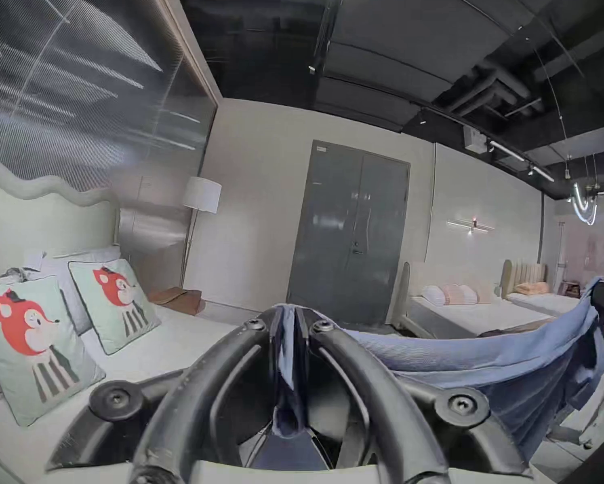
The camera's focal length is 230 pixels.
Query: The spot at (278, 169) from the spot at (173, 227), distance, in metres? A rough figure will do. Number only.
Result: 1.4
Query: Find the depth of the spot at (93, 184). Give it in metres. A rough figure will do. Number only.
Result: 0.9
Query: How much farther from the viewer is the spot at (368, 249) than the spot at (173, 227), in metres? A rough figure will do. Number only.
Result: 0.7
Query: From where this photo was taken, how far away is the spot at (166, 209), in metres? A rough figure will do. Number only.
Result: 2.0
